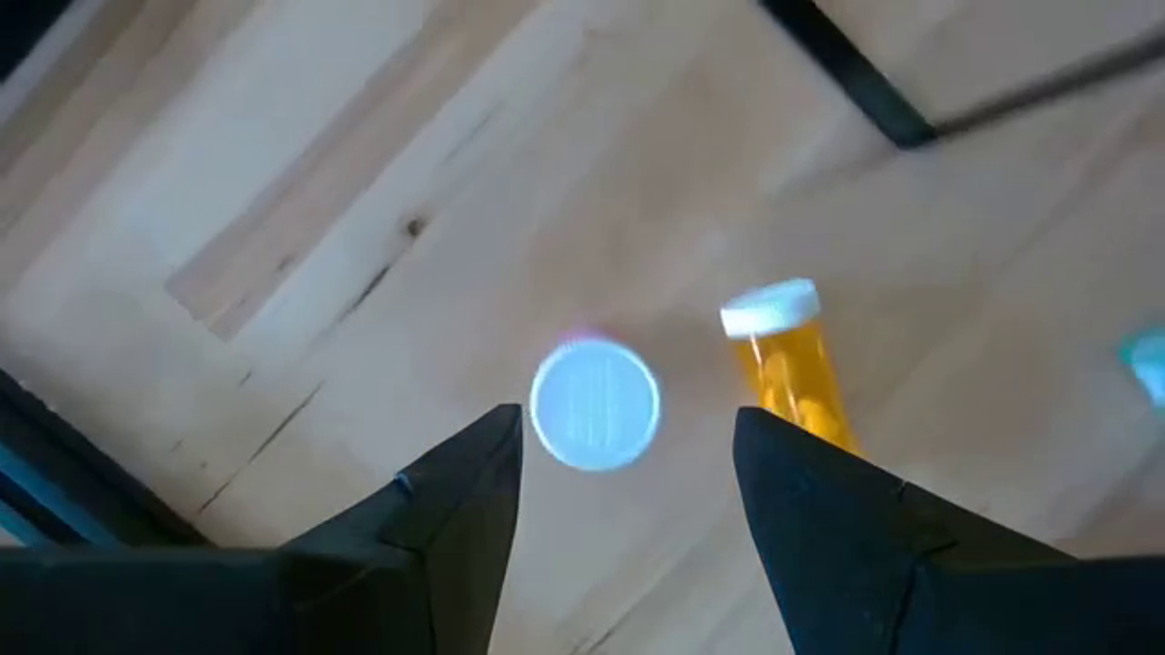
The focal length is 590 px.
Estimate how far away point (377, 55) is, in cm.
17.0
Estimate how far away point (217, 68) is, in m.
0.169
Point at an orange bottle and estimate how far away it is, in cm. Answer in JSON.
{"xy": [798, 370], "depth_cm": 16.9}
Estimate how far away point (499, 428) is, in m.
0.092
